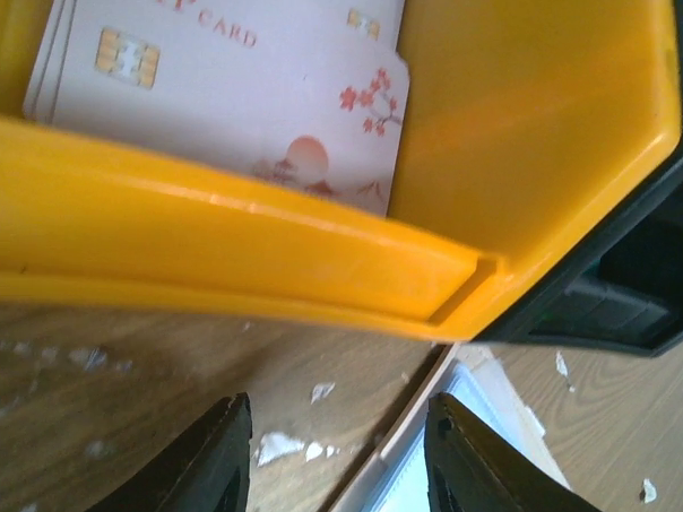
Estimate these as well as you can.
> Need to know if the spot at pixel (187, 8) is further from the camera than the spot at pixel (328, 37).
no
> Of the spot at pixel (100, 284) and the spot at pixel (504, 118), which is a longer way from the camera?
spot at pixel (504, 118)
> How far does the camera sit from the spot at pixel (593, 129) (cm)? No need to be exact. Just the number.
9
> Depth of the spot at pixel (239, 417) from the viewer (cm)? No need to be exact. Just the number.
9
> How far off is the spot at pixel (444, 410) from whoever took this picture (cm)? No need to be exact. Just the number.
8
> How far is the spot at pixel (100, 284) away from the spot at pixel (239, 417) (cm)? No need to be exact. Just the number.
4
